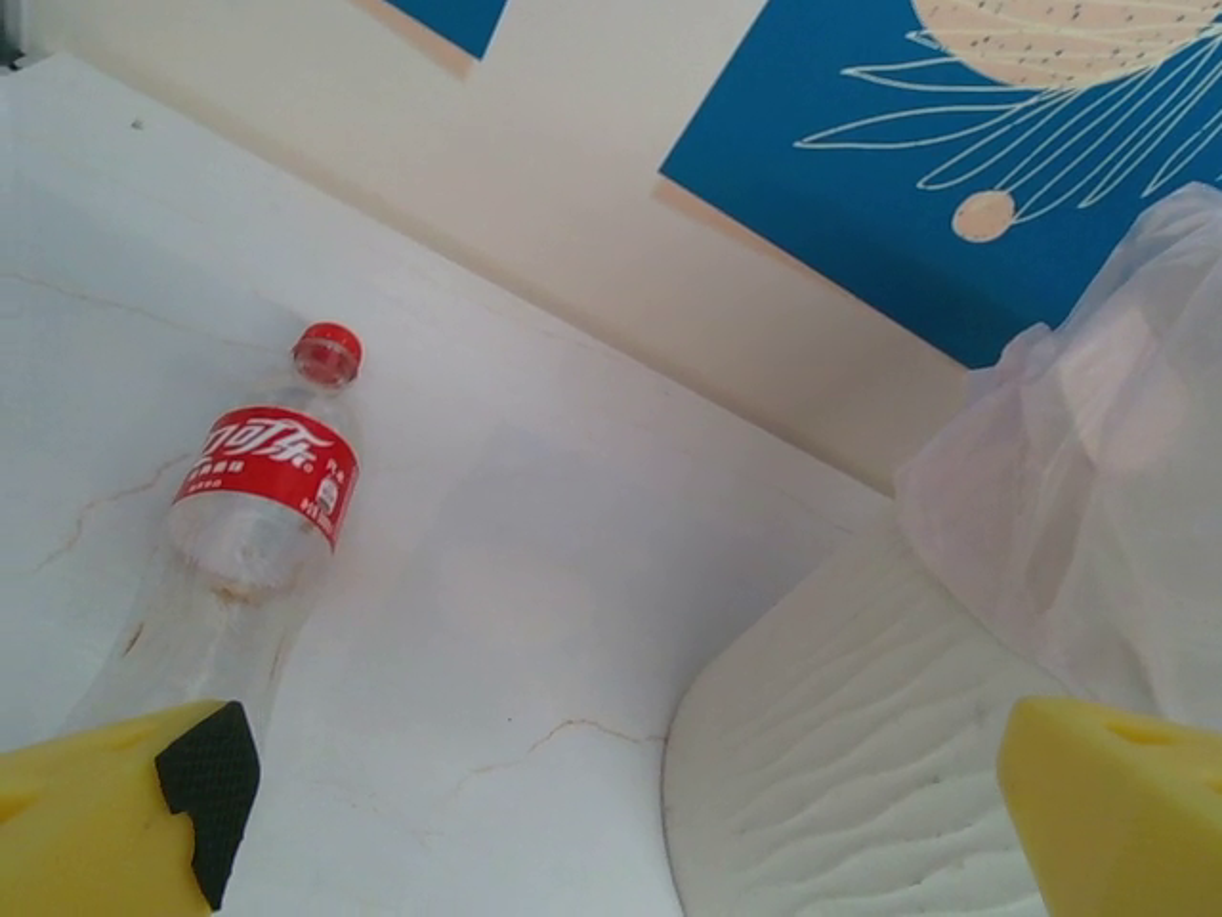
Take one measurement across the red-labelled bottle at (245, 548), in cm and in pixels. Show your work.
Real span ≈ 6.8 cm
Edges: (169, 512), (317, 583)
Span in pixels = sqrt((317 - 169)^2 + (583 - 512)^2) = 164 px
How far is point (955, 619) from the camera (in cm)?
22.5
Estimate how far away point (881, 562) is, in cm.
26.8
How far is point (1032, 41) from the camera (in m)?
0.403
